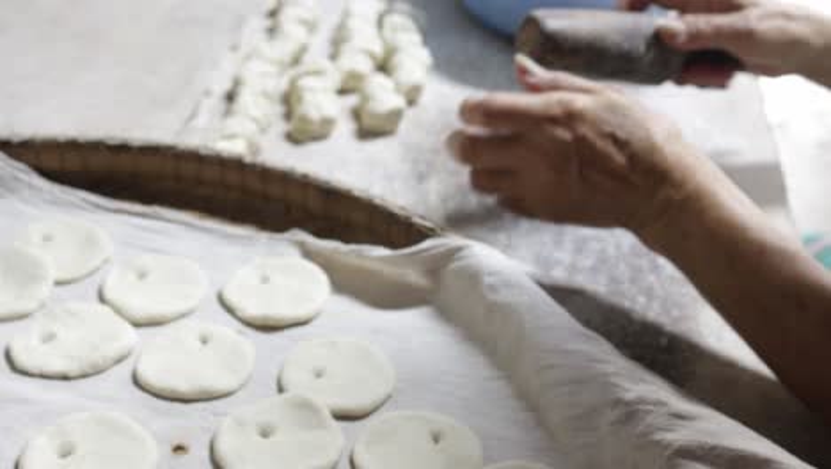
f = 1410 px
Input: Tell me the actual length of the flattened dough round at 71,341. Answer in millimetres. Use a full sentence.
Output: End to end, the flattened dough round at 71,341 spans about 78 mm.
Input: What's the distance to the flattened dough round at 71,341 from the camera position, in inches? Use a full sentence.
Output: From the viewpoint of this photo, the flattened dough round at 71,341 is 34.2 in away.
